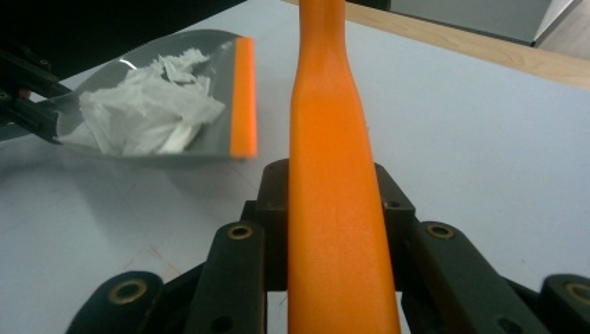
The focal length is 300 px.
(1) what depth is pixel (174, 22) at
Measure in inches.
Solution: 20.9 inches.
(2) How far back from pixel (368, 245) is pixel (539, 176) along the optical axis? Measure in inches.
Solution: 6.6 inches.
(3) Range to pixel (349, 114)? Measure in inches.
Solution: 3.5 inches.
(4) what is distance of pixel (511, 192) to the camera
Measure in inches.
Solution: 9.0 inches.
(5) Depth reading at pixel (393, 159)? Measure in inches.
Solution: 10.5 inches.
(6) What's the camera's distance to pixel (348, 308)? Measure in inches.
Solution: 2.4 inches.
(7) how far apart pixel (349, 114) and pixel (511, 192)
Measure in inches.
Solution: 8.2 inches.
